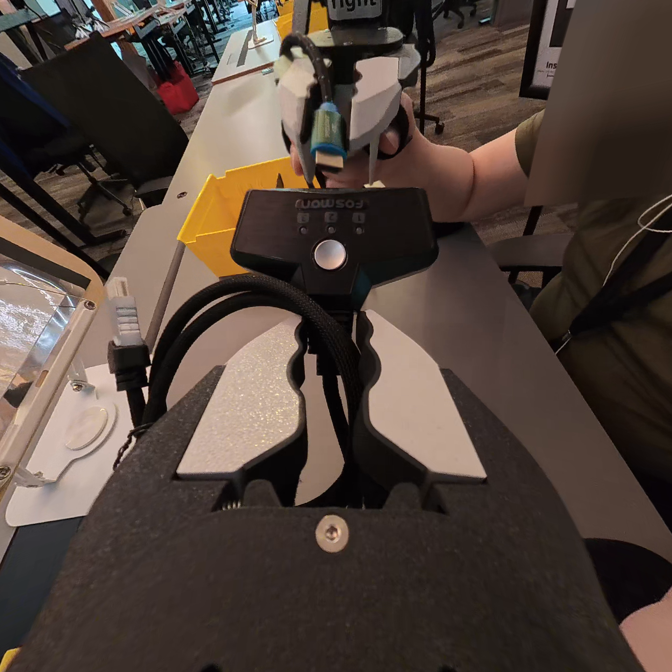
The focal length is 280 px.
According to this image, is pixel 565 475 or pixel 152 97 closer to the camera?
pixel 565 475

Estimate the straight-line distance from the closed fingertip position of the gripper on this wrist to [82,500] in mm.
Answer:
435

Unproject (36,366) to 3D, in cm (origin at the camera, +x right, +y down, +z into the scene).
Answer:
(-31.1, 3.2, 29.3)

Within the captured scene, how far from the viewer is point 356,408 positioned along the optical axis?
10.8cm

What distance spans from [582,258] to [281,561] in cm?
47.9

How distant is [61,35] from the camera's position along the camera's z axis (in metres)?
2.996

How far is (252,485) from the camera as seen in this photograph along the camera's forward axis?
0.195 feet

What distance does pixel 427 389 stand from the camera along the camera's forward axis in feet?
0.281

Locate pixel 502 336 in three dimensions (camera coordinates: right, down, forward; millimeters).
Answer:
(216, 1, 366)

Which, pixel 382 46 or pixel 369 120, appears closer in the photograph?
pixel 369 120

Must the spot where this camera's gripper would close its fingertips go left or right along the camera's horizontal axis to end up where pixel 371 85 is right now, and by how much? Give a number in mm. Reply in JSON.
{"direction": "right", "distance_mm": 21}

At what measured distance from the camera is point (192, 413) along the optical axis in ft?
0.250

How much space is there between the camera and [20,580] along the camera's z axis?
31.8 centimetres

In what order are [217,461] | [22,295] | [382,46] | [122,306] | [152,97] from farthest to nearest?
[152,97] → [22,295] → [382,46] → [122,306] → [217,461]

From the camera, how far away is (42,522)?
1.146ft

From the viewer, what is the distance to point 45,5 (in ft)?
11.571

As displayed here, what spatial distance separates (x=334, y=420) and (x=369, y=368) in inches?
1.57

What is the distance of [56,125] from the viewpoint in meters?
2.212

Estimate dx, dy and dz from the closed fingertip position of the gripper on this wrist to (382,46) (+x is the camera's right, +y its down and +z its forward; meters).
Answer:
(0.032, -0.183, 0.043)

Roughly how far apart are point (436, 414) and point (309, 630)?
0.174ft

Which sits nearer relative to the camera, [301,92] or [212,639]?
[212,639]

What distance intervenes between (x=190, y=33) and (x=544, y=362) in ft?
21.856

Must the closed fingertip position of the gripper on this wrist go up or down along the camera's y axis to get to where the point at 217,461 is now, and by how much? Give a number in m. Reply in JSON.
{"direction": "down", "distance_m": 0.037}

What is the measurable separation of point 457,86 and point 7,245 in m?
3.307

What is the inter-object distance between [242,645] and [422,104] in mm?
2325

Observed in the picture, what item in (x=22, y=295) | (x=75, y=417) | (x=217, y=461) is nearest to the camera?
(x=217, y=461)

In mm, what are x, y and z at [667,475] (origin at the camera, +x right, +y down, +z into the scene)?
(383, 161, 326)
